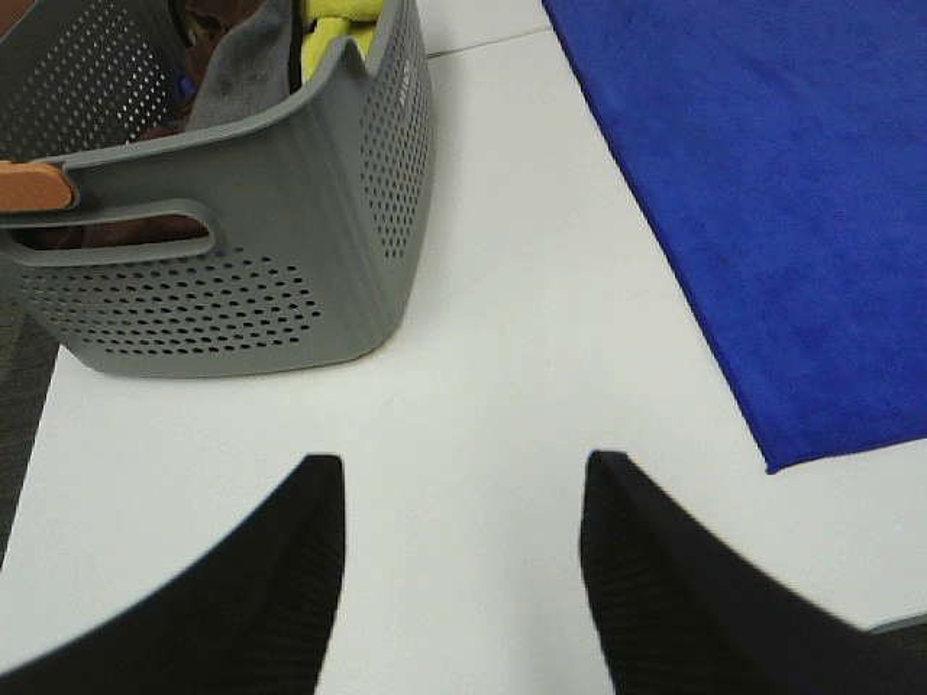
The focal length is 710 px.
**So how far away from us is the laundry basket at pixel 310,191 in this picture (mm)?**
359

**Quick one: lateral offset from the jaws to the laundry basket at pixel 310,191 (mm)? Use signs: + is right.**
-71

**How much up or down, in gripper terms, separates the jaws' aim from the laundry basket at pixel 310,191 (mm)? Count up as positive.**
+3

